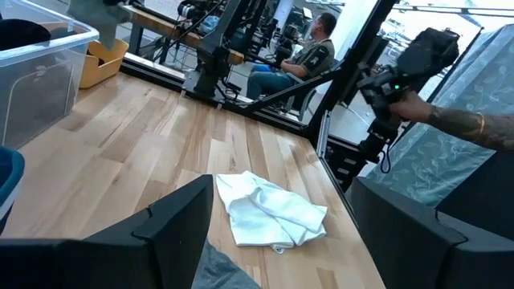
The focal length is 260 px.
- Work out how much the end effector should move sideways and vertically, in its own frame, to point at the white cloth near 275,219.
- right 1.7 centimeters and down 19.9 centimeters
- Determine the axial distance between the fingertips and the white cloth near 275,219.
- 26.0 centimeters
